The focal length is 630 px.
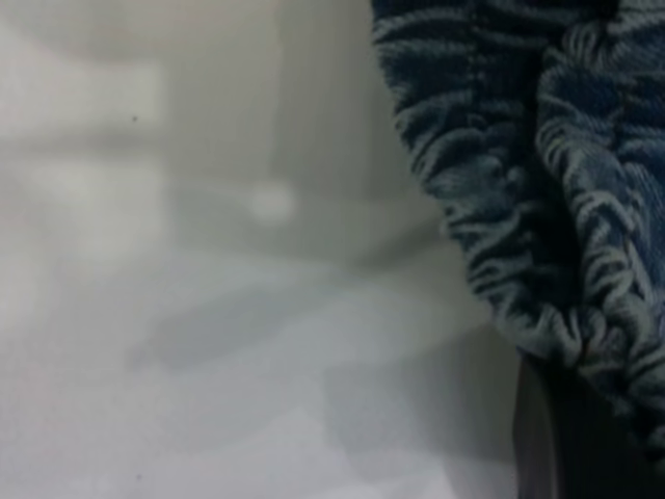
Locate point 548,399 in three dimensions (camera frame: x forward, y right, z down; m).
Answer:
(0.107, 0.035, 0.024)

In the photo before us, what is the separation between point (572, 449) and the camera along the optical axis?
9.3cm

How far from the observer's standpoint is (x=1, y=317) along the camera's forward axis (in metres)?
0.120

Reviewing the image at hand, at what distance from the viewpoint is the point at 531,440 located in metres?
0.117

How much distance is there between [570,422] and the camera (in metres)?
0.100

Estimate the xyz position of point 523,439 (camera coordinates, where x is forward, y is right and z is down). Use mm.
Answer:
(124, 36, 35)

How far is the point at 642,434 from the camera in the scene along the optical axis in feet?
0.322

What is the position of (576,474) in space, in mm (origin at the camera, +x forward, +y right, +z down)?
(87, 32, 29)

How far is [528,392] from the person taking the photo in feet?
0.395

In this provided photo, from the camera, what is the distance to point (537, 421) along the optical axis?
0.111 metres

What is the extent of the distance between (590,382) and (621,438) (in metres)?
0.016

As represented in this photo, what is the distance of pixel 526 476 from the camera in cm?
12.1

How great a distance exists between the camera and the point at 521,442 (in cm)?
12.5
